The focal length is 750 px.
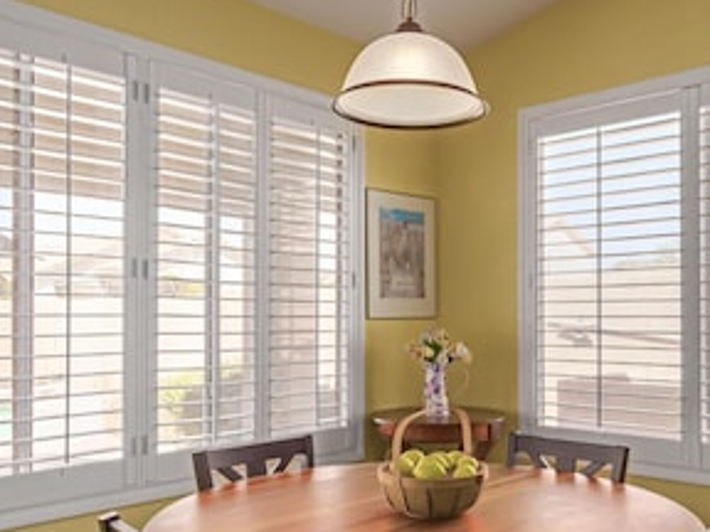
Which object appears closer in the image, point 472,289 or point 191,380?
point 191,380

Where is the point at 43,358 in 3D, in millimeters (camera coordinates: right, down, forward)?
(-1140, 351, 2904)

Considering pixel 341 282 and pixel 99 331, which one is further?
pixel 341 282

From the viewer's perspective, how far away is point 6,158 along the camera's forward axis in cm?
288

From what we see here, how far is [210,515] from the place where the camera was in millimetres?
1971

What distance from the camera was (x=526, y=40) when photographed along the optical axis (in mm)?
4077

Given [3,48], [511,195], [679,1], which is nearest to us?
[3,48]

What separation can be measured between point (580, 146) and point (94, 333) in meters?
2.44

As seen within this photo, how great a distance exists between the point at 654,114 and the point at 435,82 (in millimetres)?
1886

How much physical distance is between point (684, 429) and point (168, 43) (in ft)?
9.31

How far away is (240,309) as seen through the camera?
11.6ft

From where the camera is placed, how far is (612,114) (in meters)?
3.64

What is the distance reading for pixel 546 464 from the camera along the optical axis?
2.66m

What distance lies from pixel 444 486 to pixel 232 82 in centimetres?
234

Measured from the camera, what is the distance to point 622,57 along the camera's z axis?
143 inches

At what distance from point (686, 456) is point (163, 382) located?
7.65 ft

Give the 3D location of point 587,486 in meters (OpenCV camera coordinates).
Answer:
(0.72, 0.68, 2.21)

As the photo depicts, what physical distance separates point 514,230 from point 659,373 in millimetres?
1123

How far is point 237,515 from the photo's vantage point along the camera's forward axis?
1.97 m

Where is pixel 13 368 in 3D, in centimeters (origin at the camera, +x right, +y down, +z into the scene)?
(-122, 38, 284)

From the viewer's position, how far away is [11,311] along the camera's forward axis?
284 cm

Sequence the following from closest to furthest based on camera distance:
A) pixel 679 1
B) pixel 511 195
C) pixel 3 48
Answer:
pixel 3 48
pixel 679 1
pixel 511 195

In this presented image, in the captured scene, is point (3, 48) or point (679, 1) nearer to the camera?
point (3, 48)
